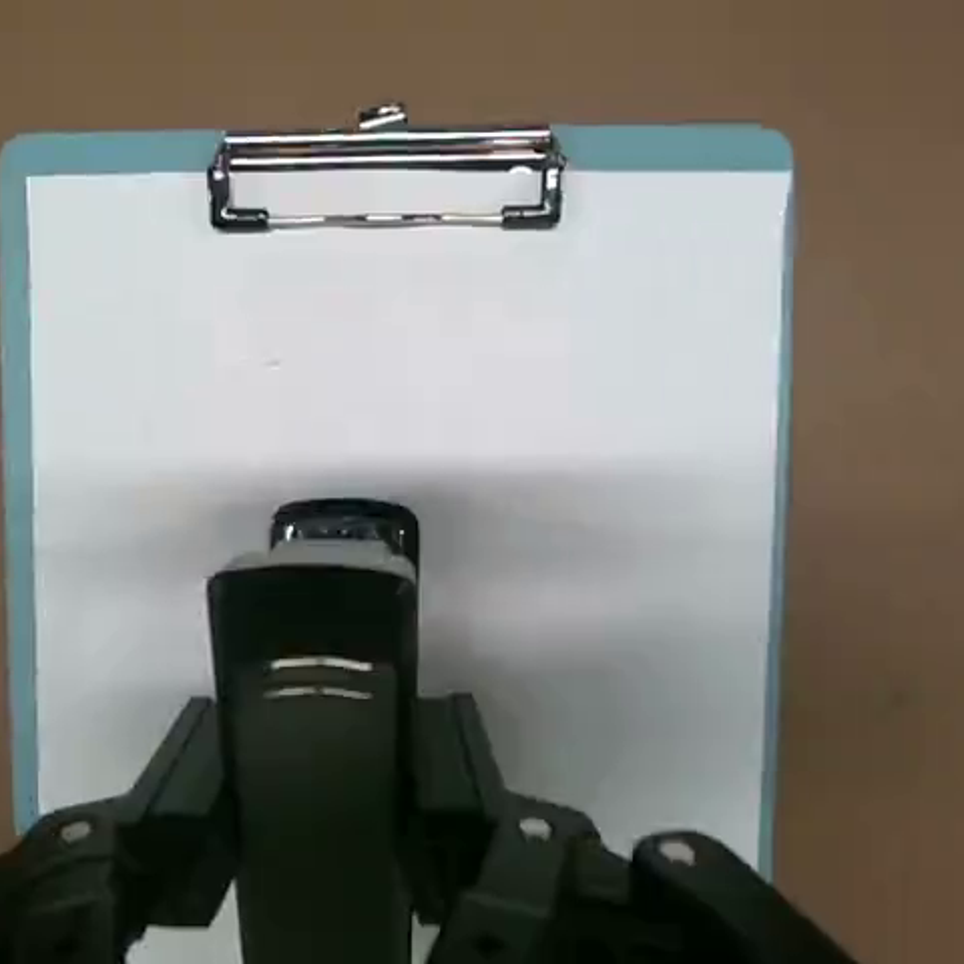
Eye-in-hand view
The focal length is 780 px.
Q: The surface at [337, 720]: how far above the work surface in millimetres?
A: 104 millimetres
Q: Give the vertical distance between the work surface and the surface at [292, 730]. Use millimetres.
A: 105 millimetres
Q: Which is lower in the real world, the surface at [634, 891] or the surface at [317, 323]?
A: The surface at [317, 323]
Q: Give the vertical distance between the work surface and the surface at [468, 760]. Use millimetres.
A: 101 millimetres
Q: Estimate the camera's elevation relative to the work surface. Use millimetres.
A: 221 millimetres
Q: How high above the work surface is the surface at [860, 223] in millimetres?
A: 0 millimetres
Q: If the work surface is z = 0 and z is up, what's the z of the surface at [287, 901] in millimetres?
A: 101 millimetres
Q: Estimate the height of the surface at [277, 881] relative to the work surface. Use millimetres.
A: 102 millimetres
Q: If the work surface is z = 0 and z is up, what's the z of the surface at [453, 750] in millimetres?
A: 97 millimetres
